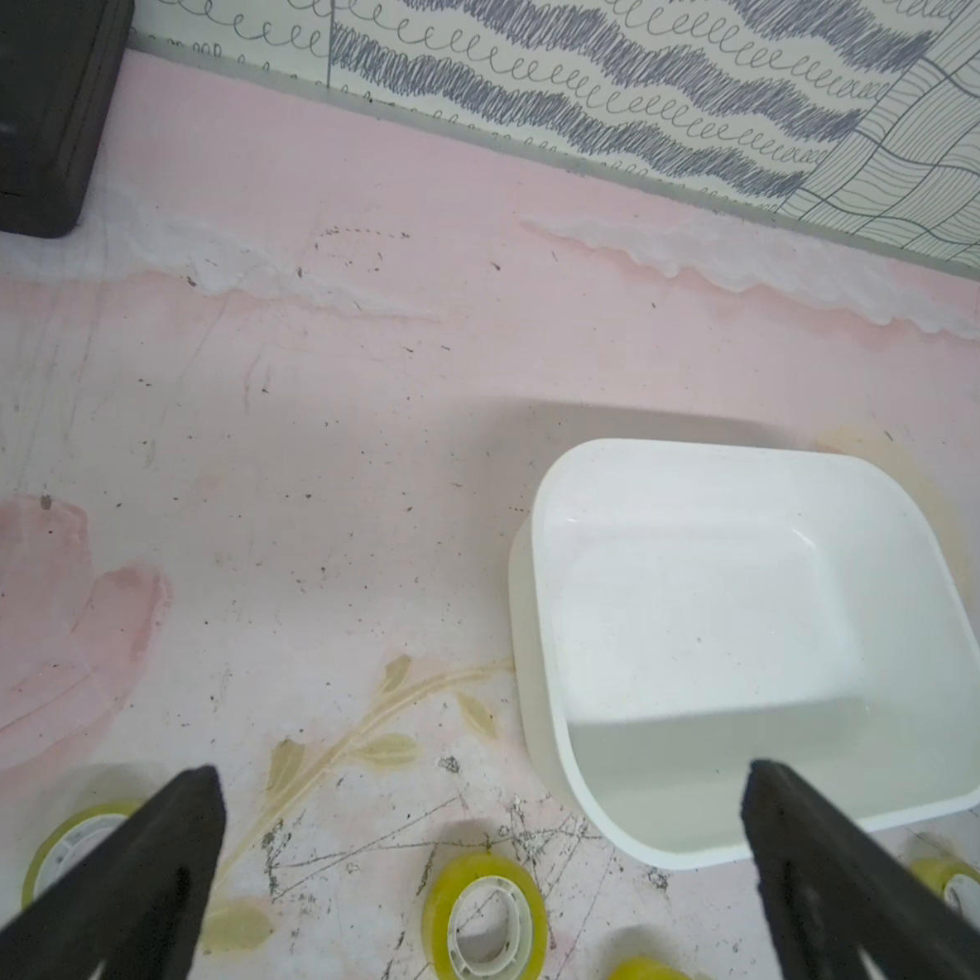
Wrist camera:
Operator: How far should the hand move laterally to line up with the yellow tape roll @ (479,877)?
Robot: Left by 2 mm.
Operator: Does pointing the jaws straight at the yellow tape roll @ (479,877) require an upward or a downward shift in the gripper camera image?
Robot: Down.
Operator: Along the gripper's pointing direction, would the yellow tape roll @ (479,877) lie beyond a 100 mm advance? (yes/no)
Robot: No.
